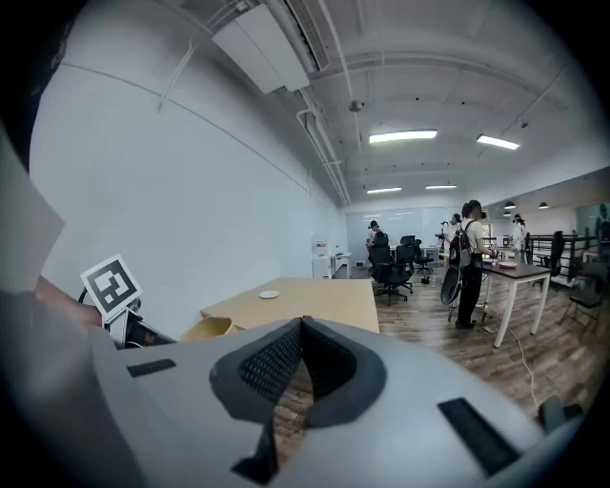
What's the depth to the spot at (259, 133)?
(A) 1.30 meters
(B) 2.47 meters
(C) 0.69 meters
Answer: (A)
what depth is the spot at (289, 225) at
(A) 3.15 meters
(B) 0.70 meters
(C) 1.91 meters
(D) 1.16 meters
Answer: (C)
Depth check: is the spot at (286, 116) in front of the spot at (335, 232) from the camera's point of view?
(A) Yes
(B) No
Answer: (A)
What distance is there between the spot at (308, 172) and the spot at (335, 232)?
(A) 3.15 meters
(B) 1.12 meters
(C) 2.23 meters
(D) 1.58 meters
Answer: (C)
What is the distance between the camera and the spot at (327, 157)?
(A) 1.14 meters
(B) 5.26 meters
(C) 2.45 meters
(D) 11.31 meters
Answer: (C)
Can you tell how far the spot at (308, 172) is from the camera?
(A) 0.77 meters
(B) 2.63 meters
(C) 1.42 meters
Answer: (B)
Is the spot at (370, 153) less than 6 meters away from where the picture was taken?
(A) No
(B) Yes
Answer: (B)
How far is the spot at (286, 116) located from the spot at (327, 157)?
(A) 1.03 meters
(B) 1.74 meters
Answer: (A)
